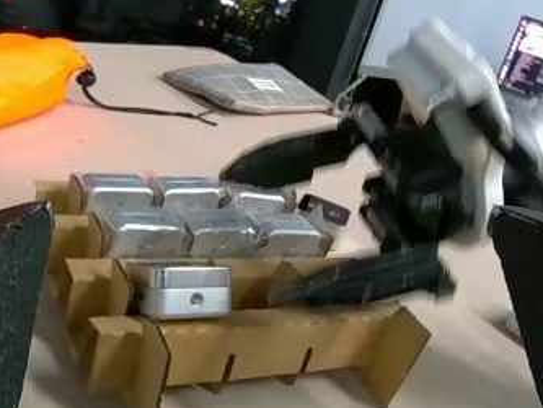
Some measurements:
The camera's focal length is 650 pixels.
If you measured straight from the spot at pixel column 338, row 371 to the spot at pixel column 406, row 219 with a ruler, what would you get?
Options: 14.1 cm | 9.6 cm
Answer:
9.6 cm
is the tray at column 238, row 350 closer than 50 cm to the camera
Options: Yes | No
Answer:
Yes
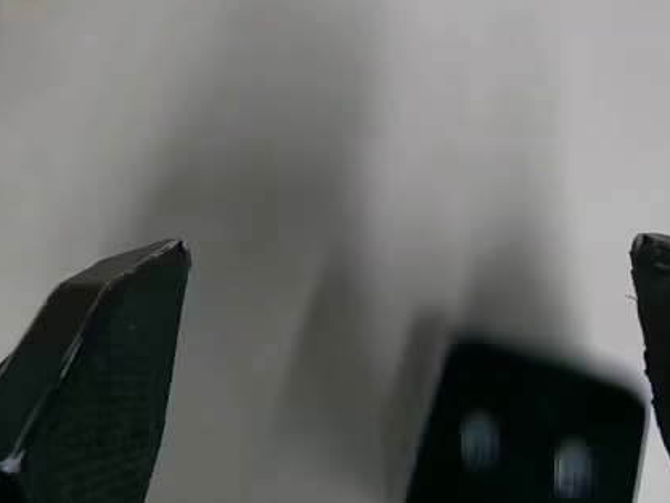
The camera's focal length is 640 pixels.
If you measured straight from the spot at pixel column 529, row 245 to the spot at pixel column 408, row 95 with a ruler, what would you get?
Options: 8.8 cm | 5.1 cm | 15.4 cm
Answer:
5.1 cm
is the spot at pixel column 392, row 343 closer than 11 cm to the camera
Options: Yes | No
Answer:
No
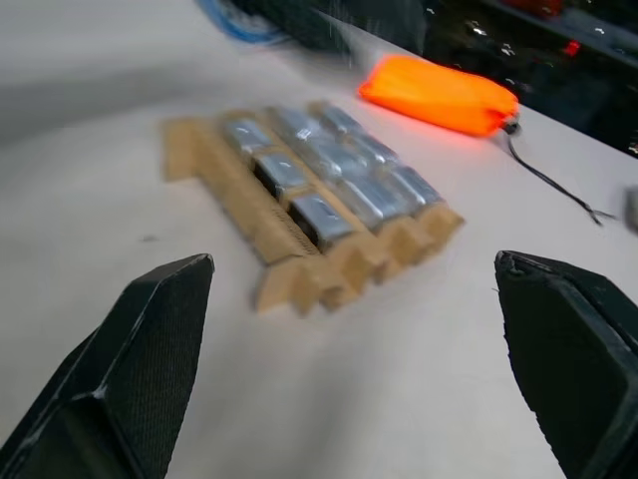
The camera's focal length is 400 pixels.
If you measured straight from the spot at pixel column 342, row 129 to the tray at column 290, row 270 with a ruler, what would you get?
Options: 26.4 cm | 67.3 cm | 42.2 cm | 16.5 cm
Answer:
16.5 cm
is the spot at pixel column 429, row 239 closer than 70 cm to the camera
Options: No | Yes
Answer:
Yes
